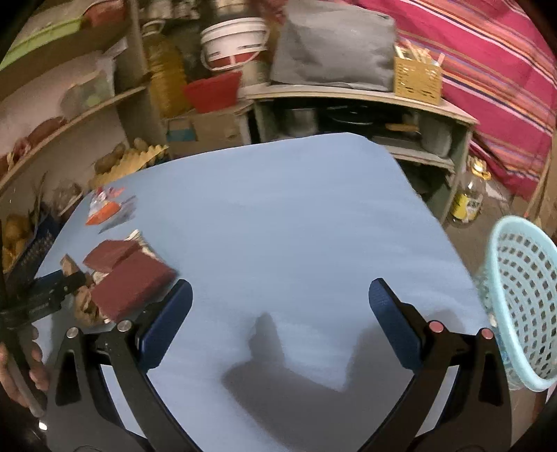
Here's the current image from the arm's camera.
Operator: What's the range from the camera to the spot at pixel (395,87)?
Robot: approx. 0.50 m
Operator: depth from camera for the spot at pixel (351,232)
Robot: approx. 0.22 m
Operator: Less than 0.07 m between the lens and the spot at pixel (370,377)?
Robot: nope
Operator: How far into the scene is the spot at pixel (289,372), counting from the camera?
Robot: approx. 0.13 m
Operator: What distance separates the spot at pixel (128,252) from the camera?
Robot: approx. 0.21 m
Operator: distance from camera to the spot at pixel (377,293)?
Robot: approx. 0.10 m
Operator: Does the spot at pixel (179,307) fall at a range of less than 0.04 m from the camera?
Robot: nope
